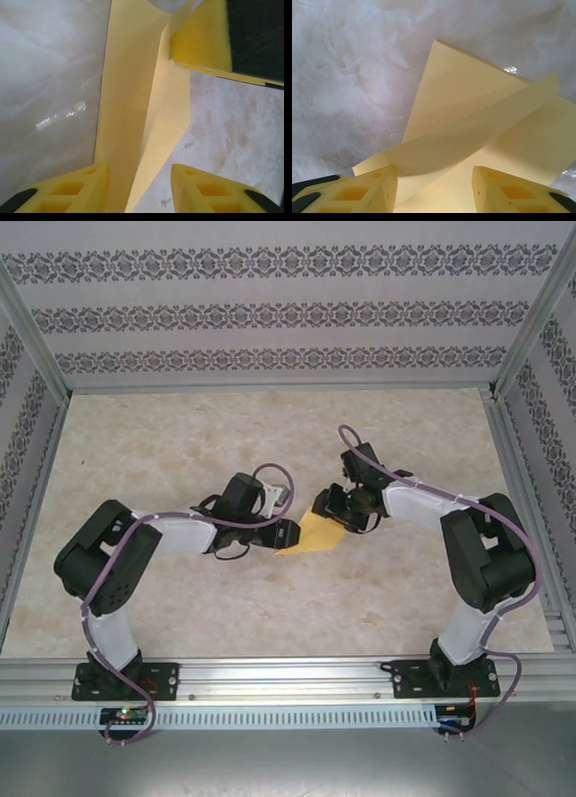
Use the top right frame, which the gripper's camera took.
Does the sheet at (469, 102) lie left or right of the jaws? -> right
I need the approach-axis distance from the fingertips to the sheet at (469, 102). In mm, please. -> 25
